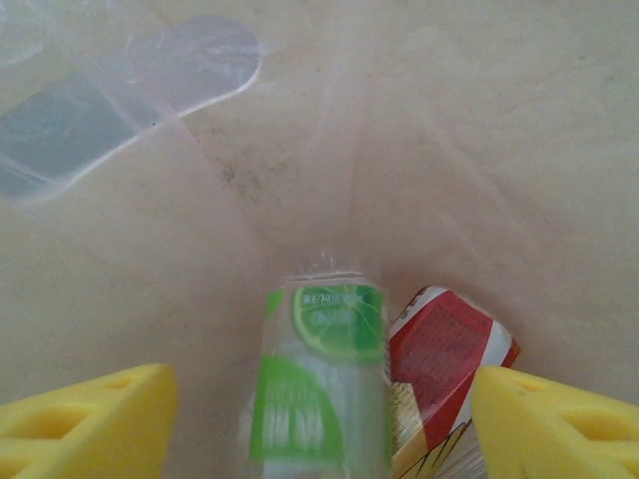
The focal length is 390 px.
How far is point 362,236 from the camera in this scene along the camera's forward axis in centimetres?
22.4

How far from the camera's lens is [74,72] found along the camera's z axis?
0.326 feet

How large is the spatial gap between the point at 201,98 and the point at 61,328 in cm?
9.7

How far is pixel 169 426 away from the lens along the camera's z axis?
0.090 metres

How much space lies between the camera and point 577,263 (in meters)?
0.158

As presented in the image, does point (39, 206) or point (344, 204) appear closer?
point (39, 206)

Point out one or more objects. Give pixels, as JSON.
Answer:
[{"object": "blurred green-labelled bottle", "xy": [319, 379]}, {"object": "red-labelled bottle", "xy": [449, 358]}]

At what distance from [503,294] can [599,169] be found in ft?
0.365

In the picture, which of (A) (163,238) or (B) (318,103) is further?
(A) (163,238)

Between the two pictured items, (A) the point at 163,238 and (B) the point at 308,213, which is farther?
(B) the point at 308,213

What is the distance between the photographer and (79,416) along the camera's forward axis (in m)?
0.070

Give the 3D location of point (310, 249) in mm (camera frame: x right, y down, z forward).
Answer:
(-8, 8, 226)

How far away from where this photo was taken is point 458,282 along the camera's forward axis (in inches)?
9.54

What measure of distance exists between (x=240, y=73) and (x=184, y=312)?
0.123 metres

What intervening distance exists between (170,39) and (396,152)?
92mm

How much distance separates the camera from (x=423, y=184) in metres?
0.176

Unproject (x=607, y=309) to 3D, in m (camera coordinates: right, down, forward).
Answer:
(0.116, 0.030, 0.158)

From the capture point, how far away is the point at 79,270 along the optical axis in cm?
13.8
